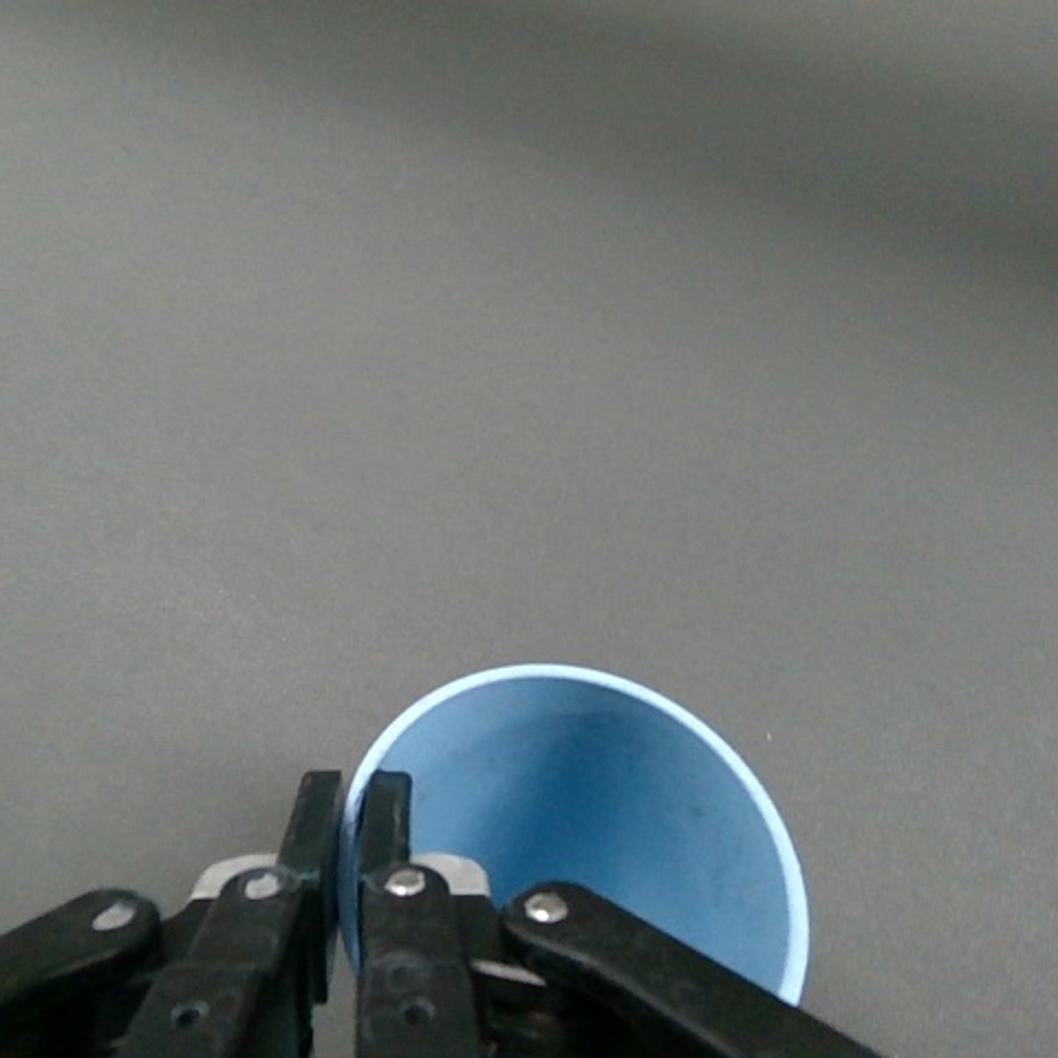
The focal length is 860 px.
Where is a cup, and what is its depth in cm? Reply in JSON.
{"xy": [560, 772], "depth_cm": 18.5}
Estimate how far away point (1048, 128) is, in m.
0.35
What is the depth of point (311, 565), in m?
0.29
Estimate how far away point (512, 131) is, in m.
0.37
